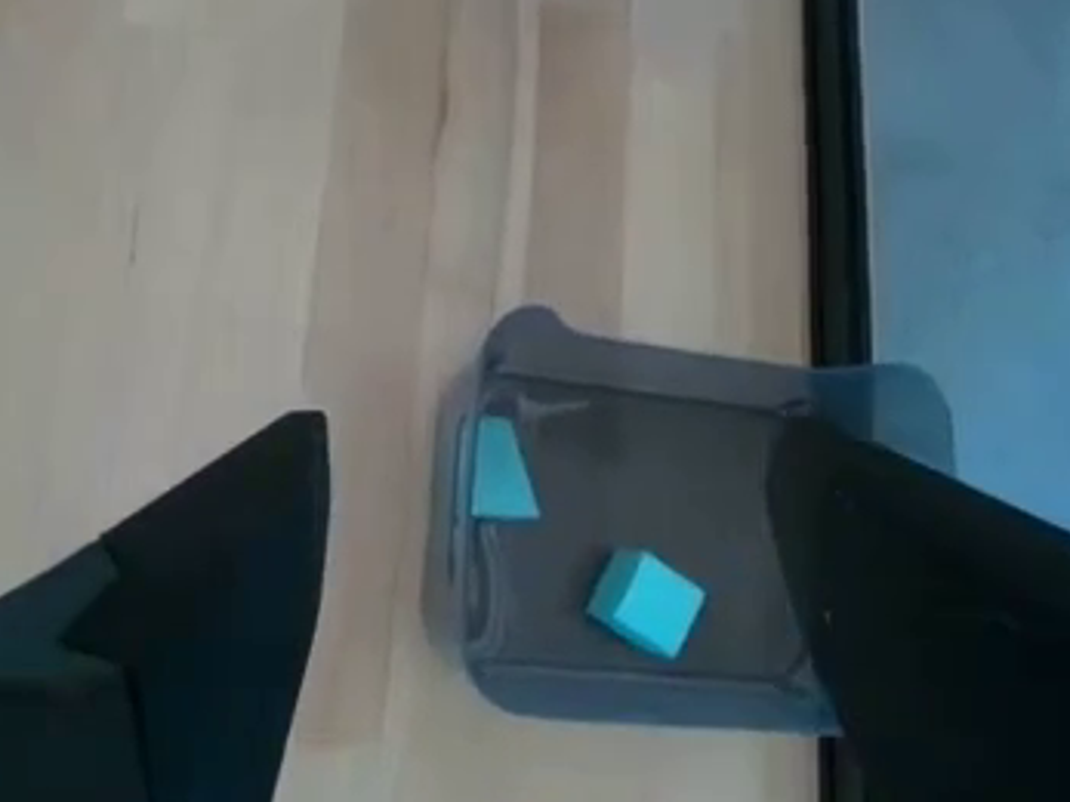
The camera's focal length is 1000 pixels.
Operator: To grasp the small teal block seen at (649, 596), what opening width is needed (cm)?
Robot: Roughly 4.1 cm
